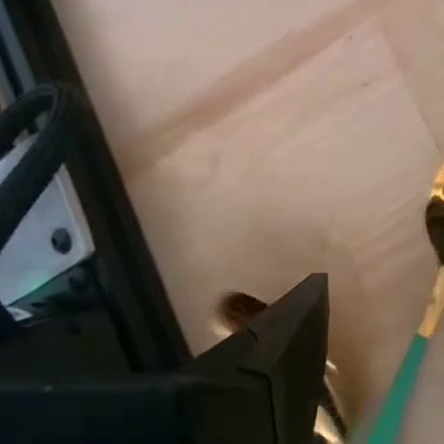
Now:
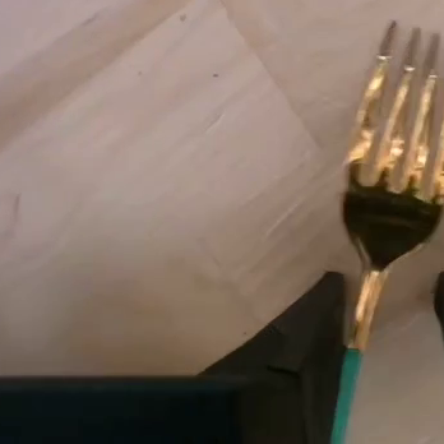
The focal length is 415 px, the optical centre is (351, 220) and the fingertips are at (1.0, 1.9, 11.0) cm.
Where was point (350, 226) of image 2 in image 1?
[429, 228]
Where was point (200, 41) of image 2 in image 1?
[360, 57]
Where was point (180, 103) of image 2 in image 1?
[335, 103]
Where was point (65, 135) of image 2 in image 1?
[255, 119]
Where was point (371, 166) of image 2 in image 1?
out of view
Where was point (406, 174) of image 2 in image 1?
out of view
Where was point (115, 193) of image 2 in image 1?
[278, 165]
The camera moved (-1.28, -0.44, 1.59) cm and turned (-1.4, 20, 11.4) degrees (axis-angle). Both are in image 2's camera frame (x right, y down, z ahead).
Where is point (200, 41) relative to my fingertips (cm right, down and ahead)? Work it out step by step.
In image 1: (360, 57)
Lens distortion: small
With the camera's turn undone = (360, 57) rotated by (1.4, -20, -11.4) degrees = (173, 50)
Shift in x = 173 - 200 = -27 px
Pixels from centre = 173 - 351 = -178 px
Depth = (focal length * move right - pixels from centre * move ahead) / shift = (415 * (-1.28) - (-178) * 1.59) / (-27) = (-531.2 - (-283.02)) / (-27) = -248.18 / (-27) = 9.2 cm
Right of the camera = (x - centre x) * depth / focal length = (200 - 351) * 9.2 / 415 = -3.3 cm
Down from the camera = (y - centre y) * depth / focal length = (41 - 220) * 9.2 / 415 = -4.0 cm
Offset = (right, down, depth) - fingertips = (-3.3, -4.0, 9.2) - (1.0, 1.9, 11.0) = (-4.3, -5.9, -1.8) cm
Is that point where the fingertips would close? no
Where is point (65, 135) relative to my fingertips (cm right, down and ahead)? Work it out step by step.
In image 1: (255, 119)
Lens distortion: small, but the parallax is too slight for a reliable depth
Depth by eye ≈ 10.1 cm
Right of the camera = (x - centre x) * depth / focal length = (65 - 351) * 10.1 / 415 = -7.0 cm
Down from the camera = (y - centre y) * depth / focal length = (135 - 220) * 10.1 / 415 = -2.1 cm
Offset = (right, down, depth) - fingertips = (-7.0, -2.1, 10.1) - (1.0, 1.9, 11.0) = (-8.0, -4.0, -0.9) cm
Is that point where the fingertips would close? no
